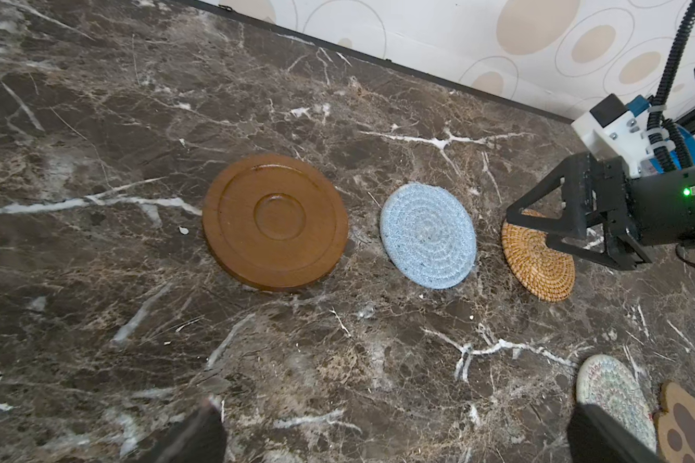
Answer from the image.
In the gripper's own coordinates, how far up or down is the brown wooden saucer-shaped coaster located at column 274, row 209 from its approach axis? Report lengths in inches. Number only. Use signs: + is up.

-1.0

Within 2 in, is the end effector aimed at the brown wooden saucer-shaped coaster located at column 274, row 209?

No.

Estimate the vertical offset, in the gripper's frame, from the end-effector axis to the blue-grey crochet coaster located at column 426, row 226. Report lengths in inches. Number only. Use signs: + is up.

-2.6

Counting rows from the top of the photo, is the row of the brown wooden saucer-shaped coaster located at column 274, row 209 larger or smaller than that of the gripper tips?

Smaller.

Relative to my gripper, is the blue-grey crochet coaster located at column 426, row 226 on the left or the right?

right

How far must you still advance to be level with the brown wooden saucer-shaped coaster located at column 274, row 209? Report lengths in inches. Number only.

7.6

